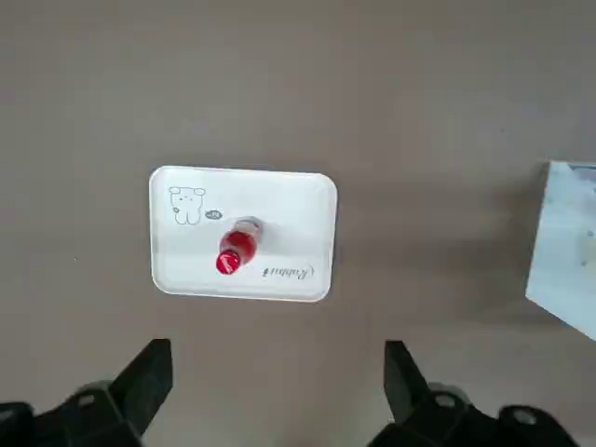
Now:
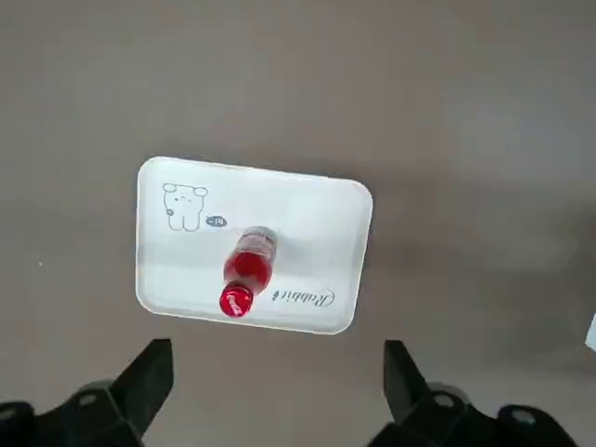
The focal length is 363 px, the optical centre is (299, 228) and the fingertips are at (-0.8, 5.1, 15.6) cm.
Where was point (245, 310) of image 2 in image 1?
[235, 268]
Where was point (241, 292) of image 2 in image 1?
[231, 255]
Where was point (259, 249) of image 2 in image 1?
[247, 230]
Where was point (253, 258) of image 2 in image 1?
[241, 235]
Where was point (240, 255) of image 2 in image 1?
[232, 233]
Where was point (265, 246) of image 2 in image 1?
[253, 229]
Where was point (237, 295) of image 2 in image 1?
[229, 257]
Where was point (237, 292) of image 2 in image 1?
[229, 255]
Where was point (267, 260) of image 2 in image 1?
[253, 237]
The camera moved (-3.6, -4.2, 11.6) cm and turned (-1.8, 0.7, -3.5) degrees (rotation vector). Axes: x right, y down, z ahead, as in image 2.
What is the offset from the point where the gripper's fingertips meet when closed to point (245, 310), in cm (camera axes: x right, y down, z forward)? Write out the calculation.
In image 1: (235, 268)
Lens distortion: small
Without the rotation = (235, 268) rotated by (1.8, -0.7, 3.5) degrees = (229, 252)
Parallax in y = 252 − 310 = -58 px
Pixels from centre = 252 − 228 = 24 px
Depth = (focal length × move down − pixels from centre × move ahead) / parallax = (363 × (-4.2) − 24 × 11.6) / (-58) = (-1524.6 − 278.4) / (-58) = -1803 / (-58) = 31.1 cm
Right of the camera = (x − centre x) × depth / focal length = (245 − 299) × 31.1 / 363 = -4.6 cm
Down from the camera = (y − centre y) × depth / focal length = (310 − 228) × 31.1 / 363 = 7.0 cm
From the fingertips = (right, down, depth) − fingertips = (-4.6, 7.0, 31.1) − (-0.8, 5.1, 15.6) = (-3.8, 1.9, 15.5) cm
Between the fingers? no
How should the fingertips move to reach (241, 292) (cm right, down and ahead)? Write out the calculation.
In image 1: (231, 255)
Lens distortion: small
Without the rotation = (231, 255) rotated by (1.8, -0.7, 3.5) degrees = (225, 239)
Parallax in y = 239 − 292 = -53 px
Pixels from centre = 239 − 228 = 11 px
Depth = (focal length × move down − pixels from centre × move ahead) / parallax = (363 × (-4.2) − 11 × 11.6) / (-53) = (-1524.6 − 127.6) / (-53) = -1652.2 / (-53) = 31.2 cm
Right of the camera = (x − centre x) × depth / focal length = (241 − 299) × 31.2 / 363 = -5.0 cm
Down from the camera = (y − centre y) × depth / focal length = (292 − 228) × 31.2 / 363 = 5.5 cm
From the fingertips = (right, down, depth) − fingertips = (-5.0, 5.5, 31.2) − (-0.8, 5.1, 15.6) = (-4.2, 0.4, 15.6) cm
Between the fingers? no
